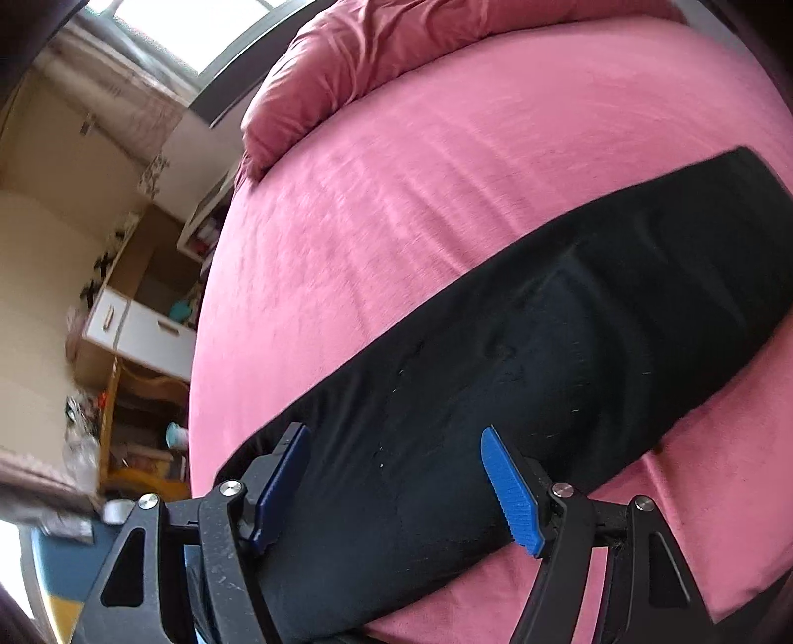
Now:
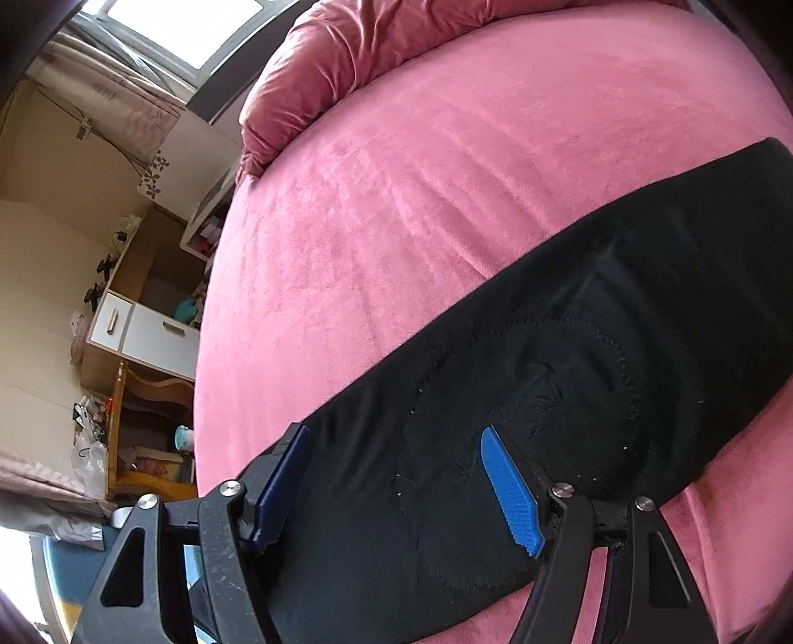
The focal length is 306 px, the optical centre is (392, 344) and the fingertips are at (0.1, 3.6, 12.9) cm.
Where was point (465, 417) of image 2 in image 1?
[439, 395]
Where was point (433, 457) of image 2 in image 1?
[411, 431]
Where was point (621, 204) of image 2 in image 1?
[586, 209]
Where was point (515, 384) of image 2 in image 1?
[484, 364]
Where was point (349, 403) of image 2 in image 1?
[338, 387]
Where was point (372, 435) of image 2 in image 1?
[357, 414]
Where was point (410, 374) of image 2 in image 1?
[392, 358]
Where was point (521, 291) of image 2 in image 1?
[491, 285]
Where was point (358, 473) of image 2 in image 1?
[343, 449]
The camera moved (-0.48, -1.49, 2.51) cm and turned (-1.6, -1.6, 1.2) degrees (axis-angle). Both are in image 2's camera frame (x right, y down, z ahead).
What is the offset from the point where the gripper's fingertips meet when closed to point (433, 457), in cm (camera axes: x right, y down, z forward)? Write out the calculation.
Match in image 1: (411, 431)
Lens distortion: too large to triangulate
Depth by eye ~ 15.9 cm
Right of the camera ~ 2.3 cm
Down from the camera ~ 6.3 cm
Offset = (right, down, depth) - fingertips = (2.3, 6.3, 15.9) - (0.1, 3.6, 12.9) = (2.2, 2.7, 3.0) cm
Between the fingers? no
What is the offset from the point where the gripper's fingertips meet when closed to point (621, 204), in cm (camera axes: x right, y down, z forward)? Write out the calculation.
Match in image 1: (586, 209)
Lens distortion: too large to triangulate
Depth by eye ~ 13.5 cm
Right of the camera ~ 14.3 cm
Down from the camera ~ -8.7 cm
Offset = (right, down, depth) - fingertips = (14.3, -8.7, 13.5) - (0.1, 3.6, 12.9) = (14.2, -12.3, 0.6) cm
Between the fingers? no
